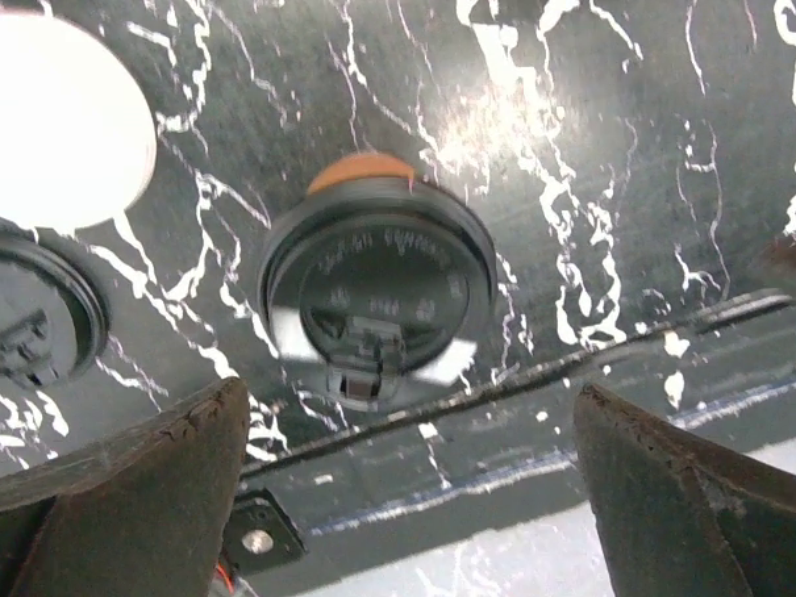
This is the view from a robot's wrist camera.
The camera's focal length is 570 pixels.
How far away from the fingertips is the black plastic lid at (8, 308)? [centimeters] No need to be exact. Number only.
24
